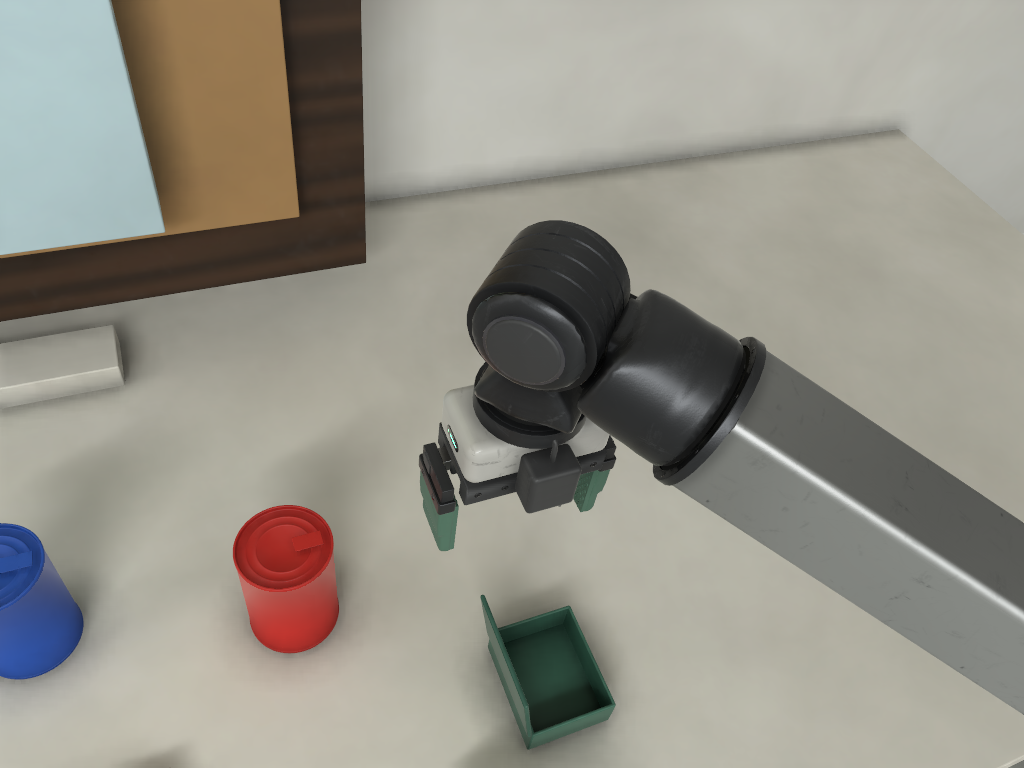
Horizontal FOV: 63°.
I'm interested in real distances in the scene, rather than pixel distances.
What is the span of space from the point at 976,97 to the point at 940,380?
2.492ft

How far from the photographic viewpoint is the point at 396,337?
1038 mm

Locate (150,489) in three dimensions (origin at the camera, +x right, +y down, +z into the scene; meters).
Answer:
(-0.370, 0.108, 0.855)

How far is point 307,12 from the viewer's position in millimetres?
794

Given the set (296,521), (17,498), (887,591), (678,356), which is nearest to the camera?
(678,356)

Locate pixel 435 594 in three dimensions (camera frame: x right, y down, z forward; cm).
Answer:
(-7.5, 20.5, 81.4)

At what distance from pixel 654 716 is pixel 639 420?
448 millimetres

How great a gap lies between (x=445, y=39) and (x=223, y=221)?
39.0 cm

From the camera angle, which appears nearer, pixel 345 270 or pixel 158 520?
pixel 158 520

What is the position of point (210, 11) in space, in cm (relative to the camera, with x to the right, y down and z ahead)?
(-26.8, -33.1, 74.1)

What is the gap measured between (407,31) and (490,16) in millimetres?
111

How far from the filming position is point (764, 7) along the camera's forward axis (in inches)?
48.19

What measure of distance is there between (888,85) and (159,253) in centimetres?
122.0

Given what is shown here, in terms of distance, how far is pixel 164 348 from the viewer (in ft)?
3.23

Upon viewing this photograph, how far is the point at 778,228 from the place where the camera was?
1285mm

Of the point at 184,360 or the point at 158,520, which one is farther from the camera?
the point at 184,360

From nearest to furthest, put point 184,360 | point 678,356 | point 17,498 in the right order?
1. point 678,356
2. point 17,498
3. point 184,360

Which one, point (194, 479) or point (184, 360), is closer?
point (194, 479)

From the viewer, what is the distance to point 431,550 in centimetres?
84.6

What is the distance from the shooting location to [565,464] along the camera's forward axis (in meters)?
0.49

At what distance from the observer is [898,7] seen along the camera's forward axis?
4.333 feet

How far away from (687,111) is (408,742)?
3.336 ft

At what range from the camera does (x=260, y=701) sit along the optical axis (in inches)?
28.66
